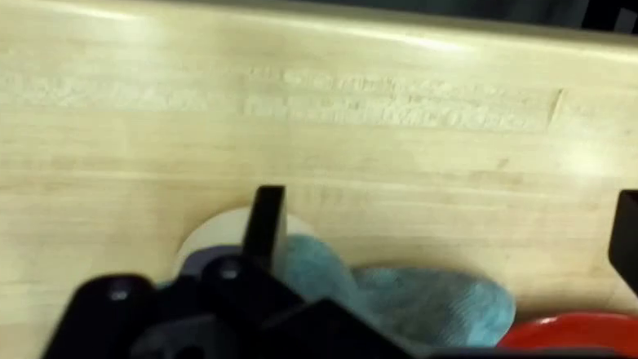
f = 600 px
[INFO] camera proximity the spot at 195,281 vs the spot at 152,81: The spot at 195,281.
[INFO] which nearer the spot at 225,341 vs the spot at 508,147: The spot at 225,341.
[INFO] the spot at 386,219 distance to camera: 34.9 centimeters.
[INFO] estimated 3D distance, the spot at 508,147 to the spot at 152,81: 19.8 centimeters.
[INFO] depth of the spot at 470,108: 32.3 centimeters.
[INFO] distance between the spot at 225,341 and the spot at 386,219: 24.2 centimeters.
[INFO] depth reading for the spot at 171,321: 11.0 centimeters.
[INFO] Euclidean the spot at 195,281–the spot at 470,108: 23.8 centimeters.
